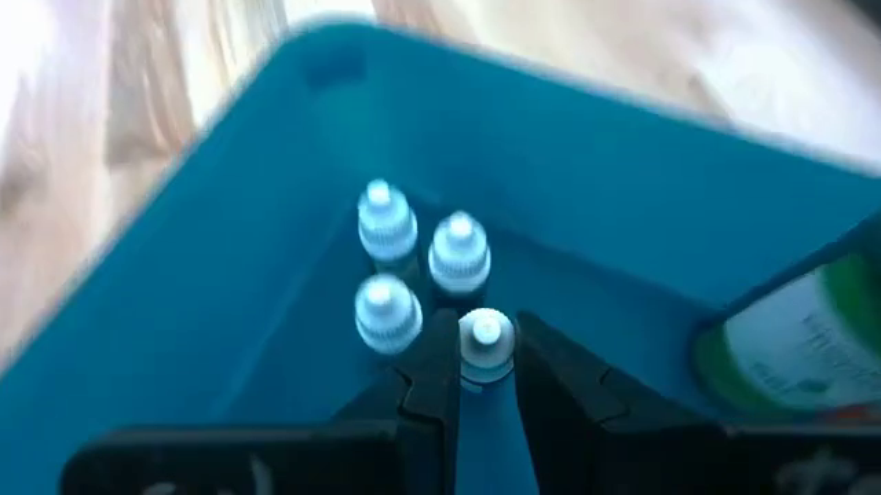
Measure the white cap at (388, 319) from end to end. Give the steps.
True size ≈ 2.1 cm
Opposite edges: (388, 275), (388, 354)
Size in pixels = 354 − 275 = 79 px
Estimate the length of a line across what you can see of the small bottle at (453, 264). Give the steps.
True size ≈ 1.7 cm
Opposite edges: (428, 264), (490, 264)
Size in pixels = 490 − 428 = 62 px
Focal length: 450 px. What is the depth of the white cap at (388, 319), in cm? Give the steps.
Depth = focal length × true size ÷ size in pixels = 450 × 2.1 ÷ 79 = 12.0 cm
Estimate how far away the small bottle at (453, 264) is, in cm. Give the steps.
Depth = focal length × true size ÷ size in pixels = 450 × 1.7 ÷ 62 = 12.3 cm
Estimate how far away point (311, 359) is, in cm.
14.9
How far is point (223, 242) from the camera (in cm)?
12.4
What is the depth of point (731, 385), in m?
0.128
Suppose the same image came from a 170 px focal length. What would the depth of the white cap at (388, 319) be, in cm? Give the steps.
Depth = focal length × true size ÷ size in pixels = 170 × 2.1 ÷ 79 = 4.5 cm
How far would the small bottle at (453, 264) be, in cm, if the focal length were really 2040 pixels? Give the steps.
Depth = focal length × true size ÷ size in pixels = 2040 × 1.7 ÷ 62 = 55.9 cm
